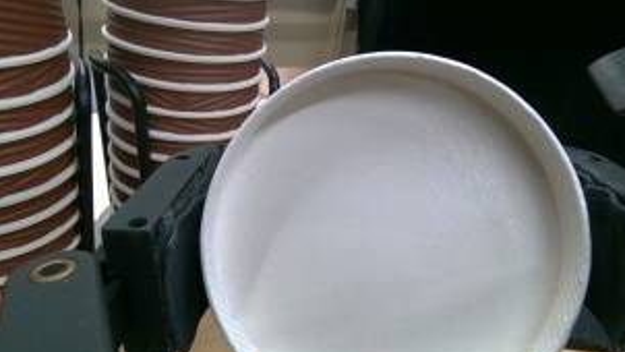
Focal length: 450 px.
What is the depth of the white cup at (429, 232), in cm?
7.9
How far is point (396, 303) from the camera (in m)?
0.084
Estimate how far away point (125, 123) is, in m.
0.240
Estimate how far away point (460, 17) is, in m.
1.405
